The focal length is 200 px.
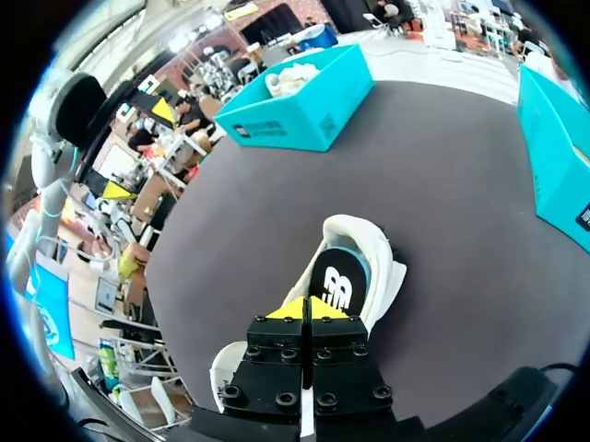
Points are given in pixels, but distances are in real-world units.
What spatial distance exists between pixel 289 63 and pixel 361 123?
1.197 ft

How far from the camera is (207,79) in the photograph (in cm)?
322.0

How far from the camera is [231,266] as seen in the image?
0.36m

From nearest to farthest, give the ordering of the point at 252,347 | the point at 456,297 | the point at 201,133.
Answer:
the point at 252,347
the point at 456,297
the point at 201,133

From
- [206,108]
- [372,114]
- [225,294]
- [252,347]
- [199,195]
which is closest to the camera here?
[252,347]

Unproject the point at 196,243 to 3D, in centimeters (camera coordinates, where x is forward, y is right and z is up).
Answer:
(45.9, -29.8, -4.6)

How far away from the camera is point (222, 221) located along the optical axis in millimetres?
437

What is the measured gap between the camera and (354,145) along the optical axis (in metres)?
0.35

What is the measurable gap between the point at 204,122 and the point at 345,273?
3011 millimetres

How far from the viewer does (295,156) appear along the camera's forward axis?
41.3 centimetres

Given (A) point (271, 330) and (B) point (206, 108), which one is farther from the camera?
(B) point (206, 108)

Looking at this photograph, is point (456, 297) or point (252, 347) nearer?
point (252, 347)

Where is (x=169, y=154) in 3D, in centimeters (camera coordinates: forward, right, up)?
(178.0, -167.0, 87.1)

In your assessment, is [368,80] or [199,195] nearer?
[368,80]

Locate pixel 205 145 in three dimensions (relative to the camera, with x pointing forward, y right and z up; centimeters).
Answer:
(223.4, -141.2, 110.7)

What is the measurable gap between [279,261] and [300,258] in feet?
0.13

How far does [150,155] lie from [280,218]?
2724 mm

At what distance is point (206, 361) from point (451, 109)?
737 millimetres

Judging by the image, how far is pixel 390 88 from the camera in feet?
1.25

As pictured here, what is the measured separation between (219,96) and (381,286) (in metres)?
5.35

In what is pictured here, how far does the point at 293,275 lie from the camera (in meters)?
0.29

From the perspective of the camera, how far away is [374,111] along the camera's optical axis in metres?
0.36

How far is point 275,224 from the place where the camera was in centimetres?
35.0
